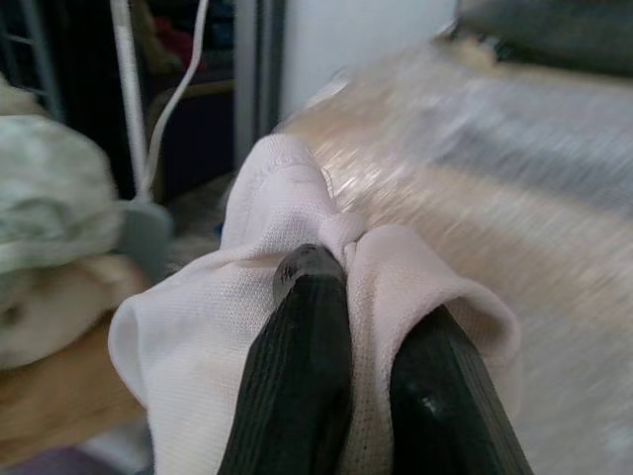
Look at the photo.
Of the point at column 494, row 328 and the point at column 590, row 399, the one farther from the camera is the point at column 590, row 399.
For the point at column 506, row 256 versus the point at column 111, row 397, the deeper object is the point at column 111, row 397.
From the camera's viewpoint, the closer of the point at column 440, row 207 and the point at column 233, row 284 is the point at column 233, row 284.
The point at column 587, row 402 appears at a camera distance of 9 inches.
